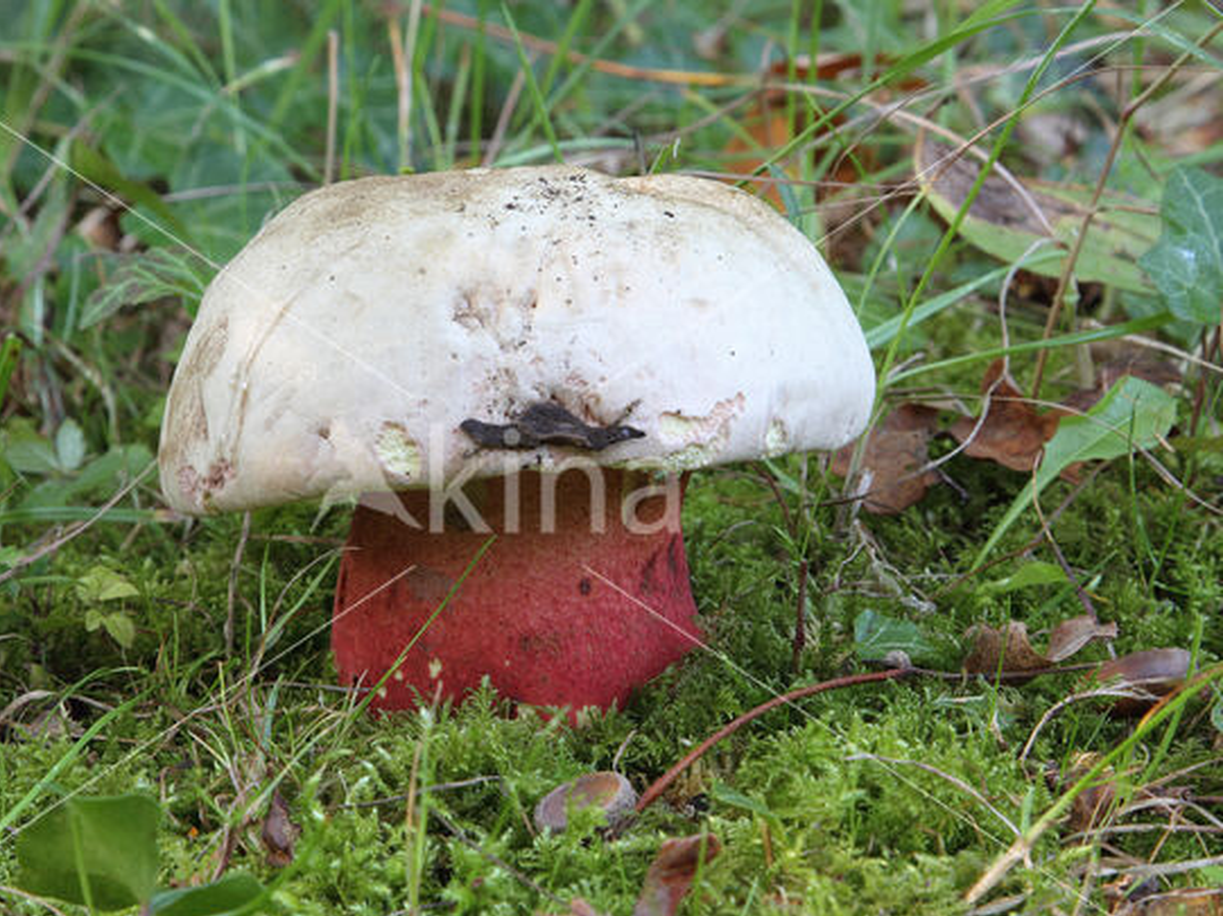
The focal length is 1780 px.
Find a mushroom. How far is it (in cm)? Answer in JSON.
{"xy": [507, 405], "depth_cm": 28.7}
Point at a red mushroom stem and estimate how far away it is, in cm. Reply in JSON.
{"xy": [518, 591], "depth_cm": 32.8}
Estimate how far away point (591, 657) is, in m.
0.332
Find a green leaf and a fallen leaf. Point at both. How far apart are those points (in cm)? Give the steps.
Green leaf: at (1095, 442), depth: about 37.3 cm
Fallen leaf: at (1038, 218), depth: about 43.0 cm
Difference in the image plane: about 5.6 cm
Depth difference = 43.0 - 37.3 = 5.7 cm
Straight-line distance = sqrt(difference in the image plane^2 + depth difference^2) = sqrt(5.6^2 + 5.7^2) = 8.0 cm
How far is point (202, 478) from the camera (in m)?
0.306
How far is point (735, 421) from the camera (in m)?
0.288
